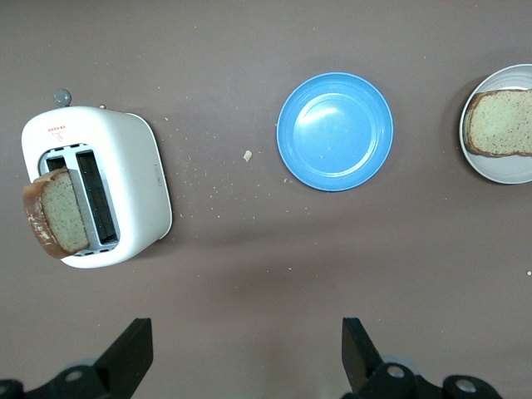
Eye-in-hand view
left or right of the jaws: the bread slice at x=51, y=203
left
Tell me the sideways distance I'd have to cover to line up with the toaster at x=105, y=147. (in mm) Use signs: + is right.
-205
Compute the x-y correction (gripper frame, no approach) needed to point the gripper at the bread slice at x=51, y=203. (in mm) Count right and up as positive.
[-251, 43]
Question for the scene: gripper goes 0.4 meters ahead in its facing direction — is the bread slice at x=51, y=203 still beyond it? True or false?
false
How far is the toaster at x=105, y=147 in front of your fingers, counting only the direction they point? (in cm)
27.0
